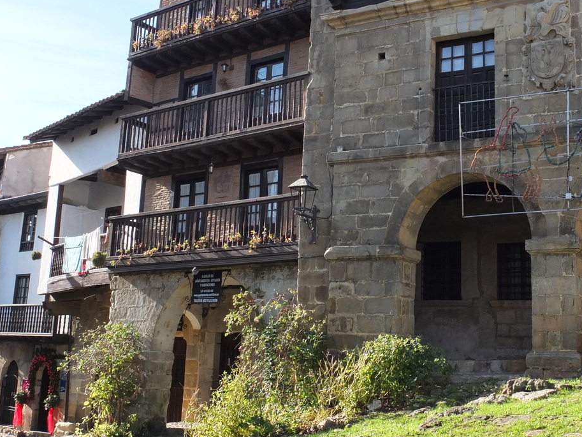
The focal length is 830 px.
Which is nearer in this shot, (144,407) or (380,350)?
(380,350)

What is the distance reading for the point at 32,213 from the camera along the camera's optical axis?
3034 centimetres

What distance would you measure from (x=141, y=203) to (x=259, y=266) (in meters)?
5.39

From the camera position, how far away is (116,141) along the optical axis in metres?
23.2

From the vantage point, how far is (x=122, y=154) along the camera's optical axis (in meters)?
20.0

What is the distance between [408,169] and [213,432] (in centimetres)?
537

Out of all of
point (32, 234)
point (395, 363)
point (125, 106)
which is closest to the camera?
point (395, 363)

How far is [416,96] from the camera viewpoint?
14.3 m

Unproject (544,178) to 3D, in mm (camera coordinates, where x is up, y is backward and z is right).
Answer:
(622, -12832, 4009)

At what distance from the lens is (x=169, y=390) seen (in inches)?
738

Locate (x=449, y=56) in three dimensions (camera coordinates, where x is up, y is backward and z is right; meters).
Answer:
(2.90, -14.52, 2.83)

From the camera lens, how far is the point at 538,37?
13.2 meters

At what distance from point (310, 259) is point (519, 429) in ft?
21.6

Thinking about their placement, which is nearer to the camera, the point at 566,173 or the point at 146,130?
the point at 566,173

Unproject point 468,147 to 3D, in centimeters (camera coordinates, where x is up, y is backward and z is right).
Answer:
(118, -1353, 296)

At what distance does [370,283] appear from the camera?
46.2 feet

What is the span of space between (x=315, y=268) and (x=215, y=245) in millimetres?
3015

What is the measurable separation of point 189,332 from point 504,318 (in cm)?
891

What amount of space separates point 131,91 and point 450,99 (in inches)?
378

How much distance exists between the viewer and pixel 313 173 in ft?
50.0

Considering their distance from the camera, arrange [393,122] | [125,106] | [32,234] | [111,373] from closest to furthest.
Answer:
[393,122] < [111,373] < [125,106] < [32,234]

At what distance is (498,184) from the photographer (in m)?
14.5
